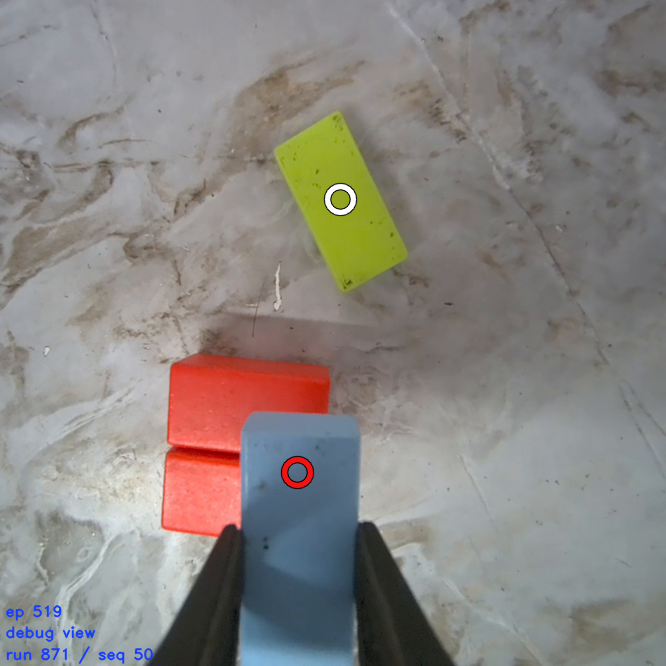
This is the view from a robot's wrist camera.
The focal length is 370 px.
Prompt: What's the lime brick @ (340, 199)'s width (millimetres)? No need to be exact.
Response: 30 mm

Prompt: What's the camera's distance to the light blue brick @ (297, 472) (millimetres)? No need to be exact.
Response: 88 mm

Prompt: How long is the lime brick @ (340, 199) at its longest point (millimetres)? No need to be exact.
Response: 60 mm

